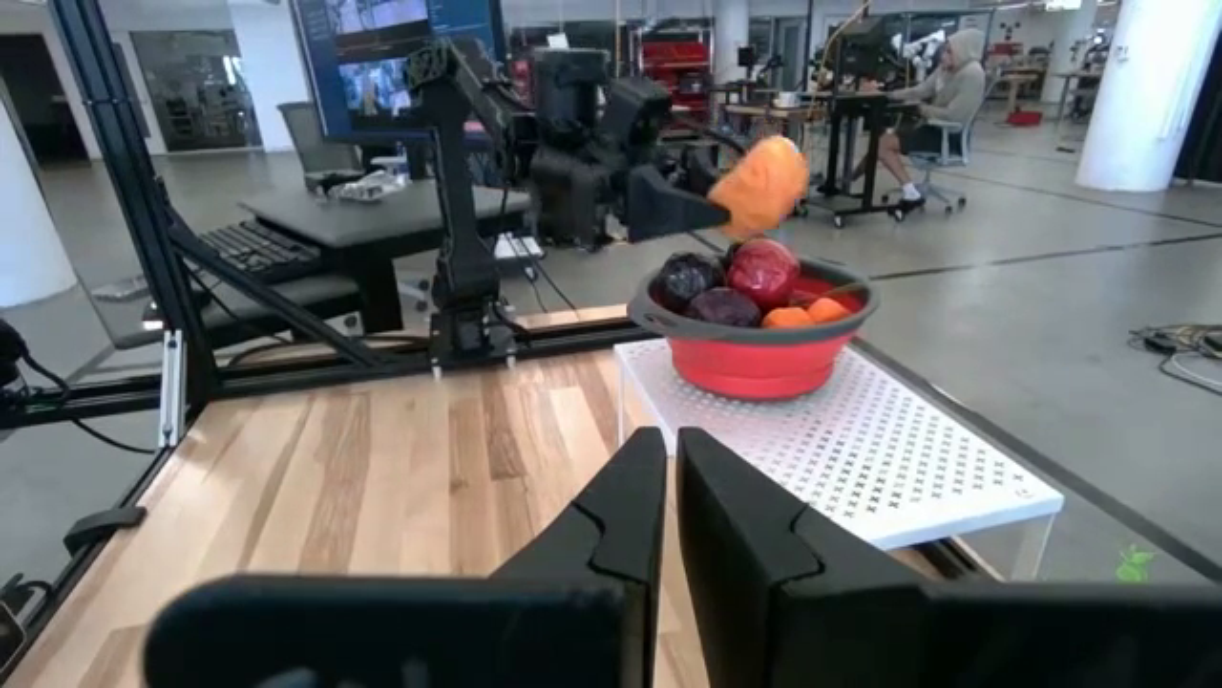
**Question:** Roughly where is the red ball relative to the camera, in m? Use x right, y up, z backward for the axes and give x, y, z.
**Answer:** [0.122, 0.057, -0.514]

